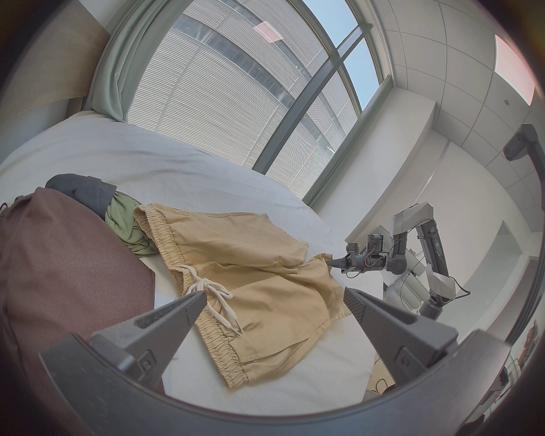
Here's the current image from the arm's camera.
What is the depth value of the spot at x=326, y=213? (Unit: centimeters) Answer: 215.9 centimeters
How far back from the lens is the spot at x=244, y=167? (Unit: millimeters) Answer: 1261 millimeters
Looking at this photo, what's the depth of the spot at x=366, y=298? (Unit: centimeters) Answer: 7.0 centimeters
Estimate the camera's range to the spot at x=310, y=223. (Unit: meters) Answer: 0.964 meters
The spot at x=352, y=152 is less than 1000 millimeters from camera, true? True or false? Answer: false
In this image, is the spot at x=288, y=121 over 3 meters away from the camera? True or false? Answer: false
